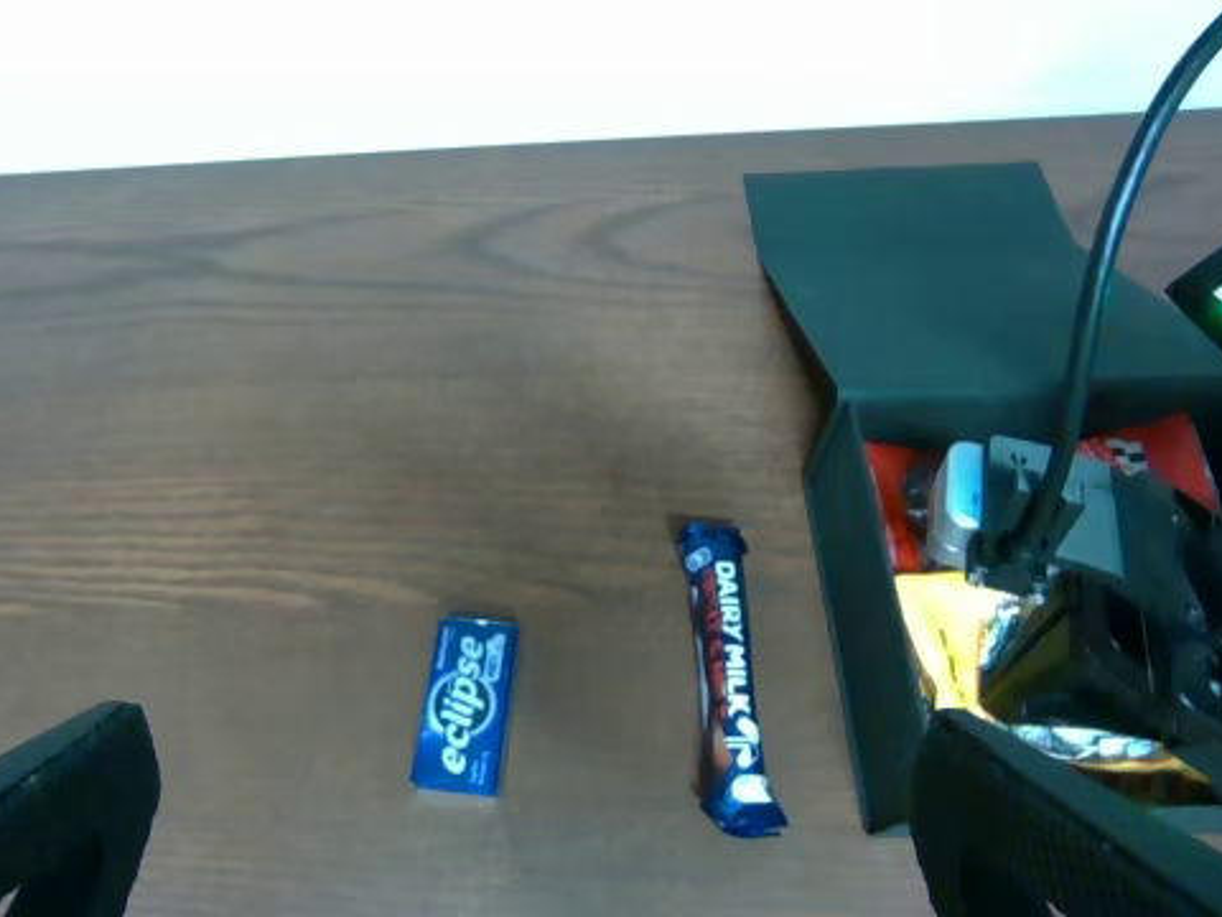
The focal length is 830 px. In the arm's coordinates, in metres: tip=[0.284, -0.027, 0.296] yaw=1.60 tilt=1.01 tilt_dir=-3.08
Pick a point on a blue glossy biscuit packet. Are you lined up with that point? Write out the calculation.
Blue glossy biscuit packet: pixel (737, 798)
Where the gripper would land if lowered straight down: (556, 906)
Gap right in the picture: about 0.078 m
Gap up in the picture: about 0.040 m
Picture right, in the arm's axes = (cos(yaw), sin(yaw)) = (cos(1.60), sin(1.60)) = (-0.029, 1.000)
Picture up, in the arm's axes = (-sin(yaw), cos(yaw)) = (-1.000, -0.029)
Move = gap right * picture right + gap up * picture up = 0.078 * (-0.029, 1.000) + 0.040 * (-1.000, -0.029) = (-0.042, 0.077) m
New position = tip + move = (0.284, -0.027) + (-0.042, 0.077) = (0.242, 0.050) m
Length of the move = sqrt((-0.042)^2 + 0.077^2) = 0.088 m
Lined up (within 0.02 m)? 0.088 >= 0.02, so no
